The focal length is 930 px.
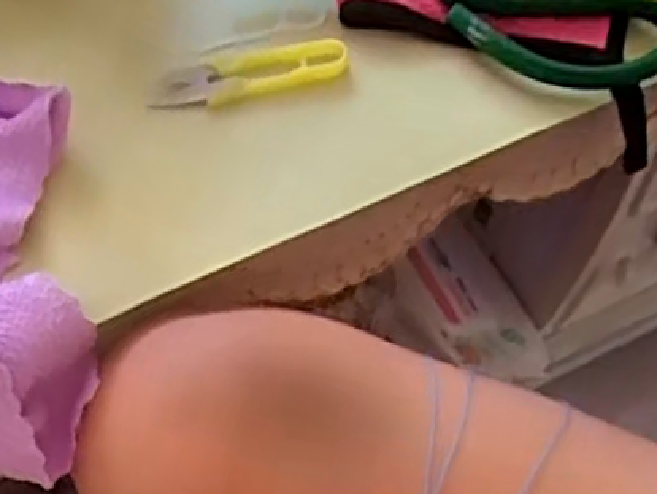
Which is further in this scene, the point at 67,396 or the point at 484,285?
the point at 484,285

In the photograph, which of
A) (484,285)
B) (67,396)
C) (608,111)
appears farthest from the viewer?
(484,285)

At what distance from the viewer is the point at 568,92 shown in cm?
43.8

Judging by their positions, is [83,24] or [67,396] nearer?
[67,396]

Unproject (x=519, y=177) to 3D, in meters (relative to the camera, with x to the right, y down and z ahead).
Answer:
(0.090, -0.032, 0.463)

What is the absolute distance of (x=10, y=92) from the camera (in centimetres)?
39.9

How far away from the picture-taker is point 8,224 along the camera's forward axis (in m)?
0.360

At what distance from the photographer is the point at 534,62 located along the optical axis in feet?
1.445

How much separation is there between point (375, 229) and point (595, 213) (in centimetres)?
36.7

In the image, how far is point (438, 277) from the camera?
0.738m

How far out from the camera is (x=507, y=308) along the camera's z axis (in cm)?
77.3

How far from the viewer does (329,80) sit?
1.426ft

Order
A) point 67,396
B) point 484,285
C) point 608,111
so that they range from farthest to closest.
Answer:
point 484,285, point 608,111, point 67,396

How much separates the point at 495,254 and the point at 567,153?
31.2 centimetres

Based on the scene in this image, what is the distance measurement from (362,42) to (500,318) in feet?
1.196

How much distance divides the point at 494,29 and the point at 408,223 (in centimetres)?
9.3

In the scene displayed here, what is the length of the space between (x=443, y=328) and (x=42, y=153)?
39.3 centimetres

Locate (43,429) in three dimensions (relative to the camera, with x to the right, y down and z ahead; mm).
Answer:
(-115, 74, 361)

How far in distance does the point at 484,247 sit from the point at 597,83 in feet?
1.140

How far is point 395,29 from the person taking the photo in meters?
0.459

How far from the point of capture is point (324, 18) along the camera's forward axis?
0.466m

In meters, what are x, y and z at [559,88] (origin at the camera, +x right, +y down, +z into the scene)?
(0.100, -0.068, 0.437)

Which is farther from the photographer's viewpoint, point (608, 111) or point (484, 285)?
point (484, 285)
